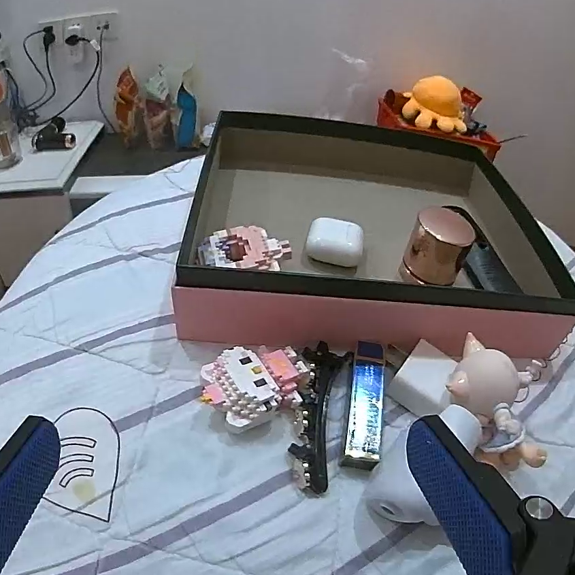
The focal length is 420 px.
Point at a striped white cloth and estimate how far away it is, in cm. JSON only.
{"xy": [172, 545], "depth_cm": 17.5}
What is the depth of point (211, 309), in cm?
24.6
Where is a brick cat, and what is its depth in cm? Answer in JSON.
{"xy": [254, 382], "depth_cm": 21.6}
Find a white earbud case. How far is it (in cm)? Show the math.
Position in the image: (333, 240)
Edges: (307, 236), (364, 248)
Span in pixels = √((364 - 307)² + (248 - 236)²) = 58 px
Physical span ≈ 4.4 cm
Depth = focal length × physical span / span in pixels = 420 × 4.4 / 58 = 31.9 cm
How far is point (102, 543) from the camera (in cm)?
17.2
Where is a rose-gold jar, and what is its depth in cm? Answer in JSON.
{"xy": [437, 247], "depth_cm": 26.5}
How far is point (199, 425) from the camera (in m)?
0.22
